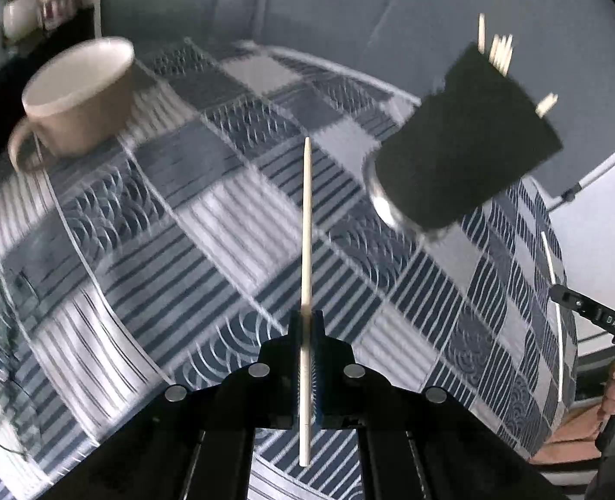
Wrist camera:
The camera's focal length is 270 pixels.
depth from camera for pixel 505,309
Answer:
~262mm.
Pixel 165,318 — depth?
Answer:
~142mm.
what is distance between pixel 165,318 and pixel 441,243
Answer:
~257mm.
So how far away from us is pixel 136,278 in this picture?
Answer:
~143mm.
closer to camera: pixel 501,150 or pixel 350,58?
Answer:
Pixel 501,150.
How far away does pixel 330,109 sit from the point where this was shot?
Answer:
~274mm.
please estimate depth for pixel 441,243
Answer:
~254mm.
